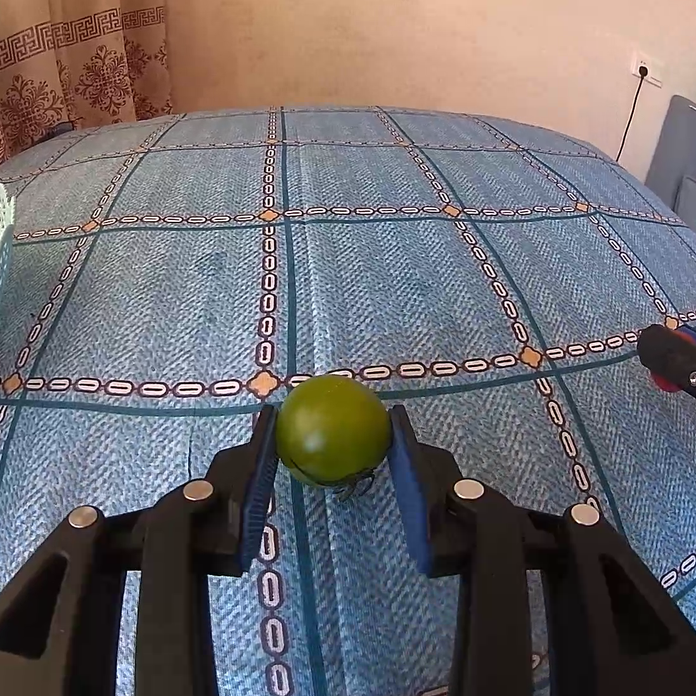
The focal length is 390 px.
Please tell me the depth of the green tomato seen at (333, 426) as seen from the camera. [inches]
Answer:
4.0
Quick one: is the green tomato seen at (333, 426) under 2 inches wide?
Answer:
Yes.
